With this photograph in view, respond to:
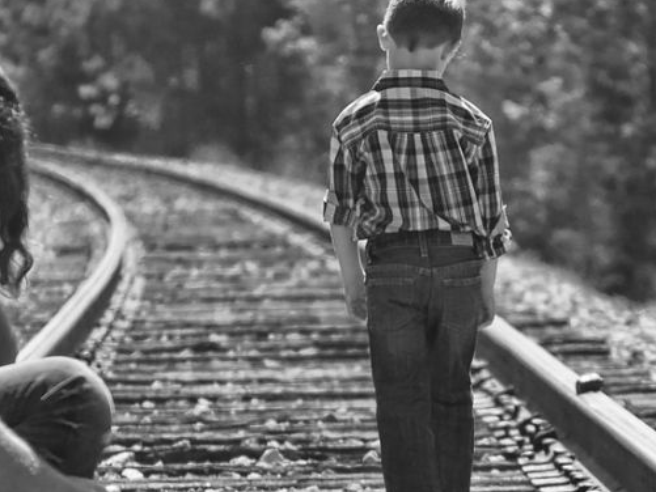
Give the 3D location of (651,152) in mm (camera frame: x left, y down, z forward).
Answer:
(-4736, -1371, 52044)

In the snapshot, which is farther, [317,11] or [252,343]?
[317,11]

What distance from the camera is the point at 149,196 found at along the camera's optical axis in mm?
43911

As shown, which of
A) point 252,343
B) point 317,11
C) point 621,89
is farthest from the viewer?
point 317,11

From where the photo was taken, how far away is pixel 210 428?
13748 millimetres

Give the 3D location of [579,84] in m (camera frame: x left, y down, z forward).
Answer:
(-3.75, -2.41, 53.00)

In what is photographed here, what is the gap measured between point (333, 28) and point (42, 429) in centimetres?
6994

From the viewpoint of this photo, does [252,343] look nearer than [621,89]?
Yes

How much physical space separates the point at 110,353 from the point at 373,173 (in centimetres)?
826

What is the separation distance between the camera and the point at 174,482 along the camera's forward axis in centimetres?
1170

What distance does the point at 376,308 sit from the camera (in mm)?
9275

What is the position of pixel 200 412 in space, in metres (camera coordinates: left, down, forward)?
(0.51, 0.67, 14.26)

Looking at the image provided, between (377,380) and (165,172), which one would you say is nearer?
(377,380)

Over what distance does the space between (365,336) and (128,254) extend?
9224 millimetres

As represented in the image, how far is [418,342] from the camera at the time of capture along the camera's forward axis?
9350 millimetres

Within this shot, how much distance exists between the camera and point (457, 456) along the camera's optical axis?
31.6 feet

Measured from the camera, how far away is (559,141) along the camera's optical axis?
182 feet

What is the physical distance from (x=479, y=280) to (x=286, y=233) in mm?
21938

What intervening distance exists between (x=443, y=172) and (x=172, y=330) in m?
10.0

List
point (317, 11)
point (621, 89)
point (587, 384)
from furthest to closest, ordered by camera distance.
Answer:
point (317, 11), point (621, 89), point (587, 384)

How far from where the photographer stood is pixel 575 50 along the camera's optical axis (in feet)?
172

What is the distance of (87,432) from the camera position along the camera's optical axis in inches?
216

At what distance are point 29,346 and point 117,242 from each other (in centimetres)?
1209
